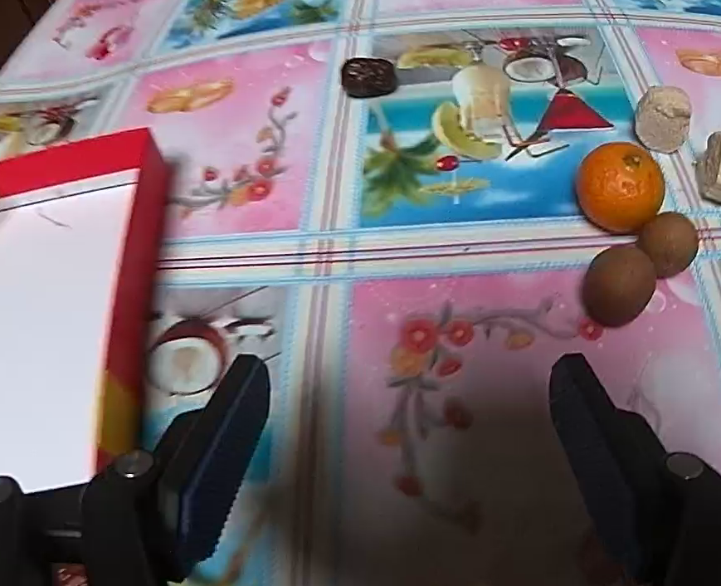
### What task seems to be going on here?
The open gripper seems to be getting ready to pick up items from the table, perhaps to put them in the box.

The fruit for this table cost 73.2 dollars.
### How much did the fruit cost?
73.2 dollars

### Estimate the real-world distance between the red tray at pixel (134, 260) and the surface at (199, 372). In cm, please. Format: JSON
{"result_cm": 4.7}

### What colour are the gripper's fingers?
The gripper's fingers are black or very dark.

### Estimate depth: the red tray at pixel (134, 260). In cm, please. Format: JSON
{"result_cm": 17.3}

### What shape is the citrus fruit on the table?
Round, like a ball

